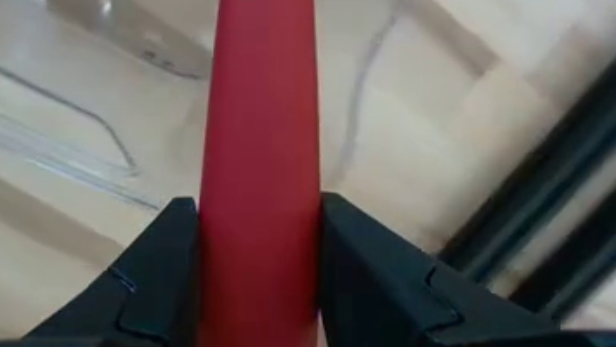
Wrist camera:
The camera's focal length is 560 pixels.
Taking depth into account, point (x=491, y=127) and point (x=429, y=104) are 3.5cm apart.
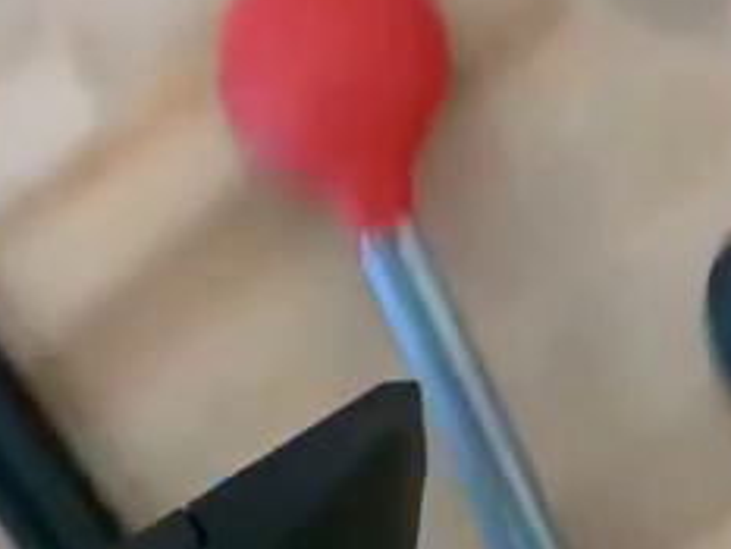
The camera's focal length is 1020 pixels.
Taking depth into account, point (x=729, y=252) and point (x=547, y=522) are 9.4cm apart.
